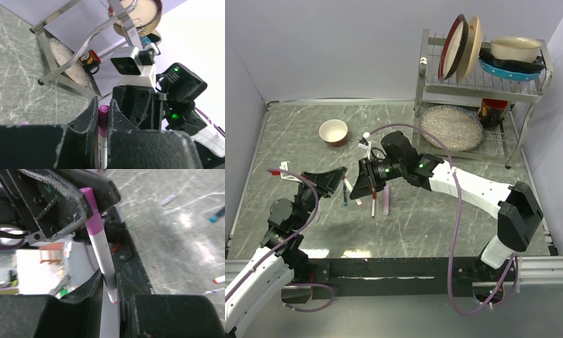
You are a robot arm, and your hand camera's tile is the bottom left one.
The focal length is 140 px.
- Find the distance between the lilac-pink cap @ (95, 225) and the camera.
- approximately 95 mm
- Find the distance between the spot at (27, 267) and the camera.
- approximately 2043 mm
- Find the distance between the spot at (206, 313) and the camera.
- approximately 32 mm
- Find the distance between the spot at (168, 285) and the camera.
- approximately 328 mm
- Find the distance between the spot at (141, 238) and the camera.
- approximately 391 mm
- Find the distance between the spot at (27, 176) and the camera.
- approximately 121 mm
